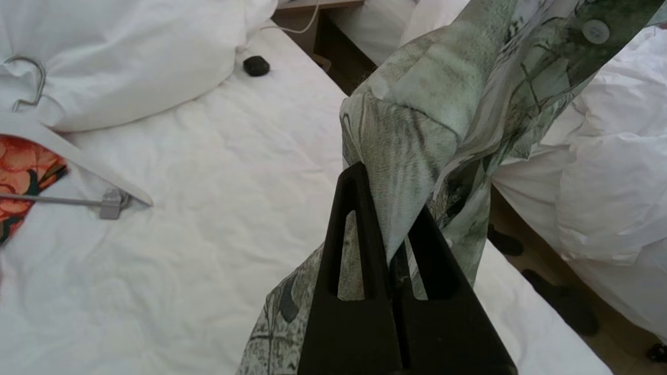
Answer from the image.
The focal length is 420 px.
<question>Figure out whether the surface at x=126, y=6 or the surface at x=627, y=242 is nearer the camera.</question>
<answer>The surface at x=126, y=6 is the nearer one.</answer>
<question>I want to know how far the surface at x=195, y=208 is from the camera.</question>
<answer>About 685 millimeters from the camera.</answer>
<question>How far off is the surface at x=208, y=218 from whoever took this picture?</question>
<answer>677 millimeters, roughly.</answer>
